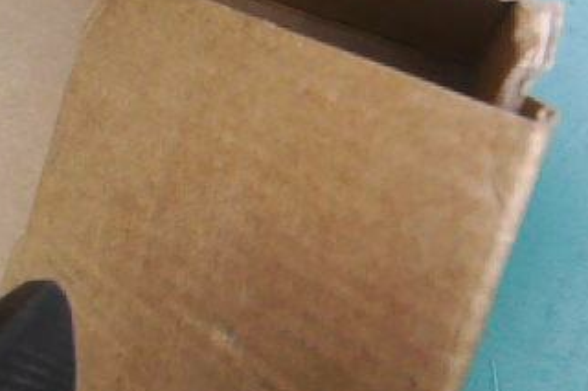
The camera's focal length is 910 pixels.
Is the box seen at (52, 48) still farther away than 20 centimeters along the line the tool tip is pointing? No.
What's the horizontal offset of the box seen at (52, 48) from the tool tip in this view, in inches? 2.9 inches left or so.
